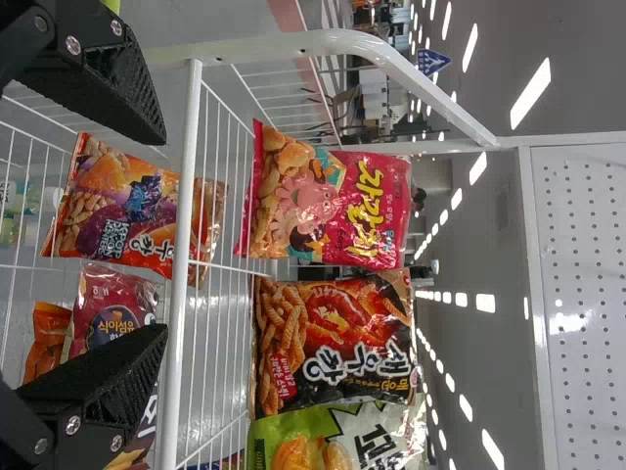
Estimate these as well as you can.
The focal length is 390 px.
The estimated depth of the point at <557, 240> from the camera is 0.493 m.
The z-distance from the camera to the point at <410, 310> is 0.488 m.
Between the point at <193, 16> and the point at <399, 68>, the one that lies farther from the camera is the point at <193, 16>.
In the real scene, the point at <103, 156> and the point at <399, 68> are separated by 0.409 m, point to point.
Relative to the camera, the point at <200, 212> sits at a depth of 0.572 m.
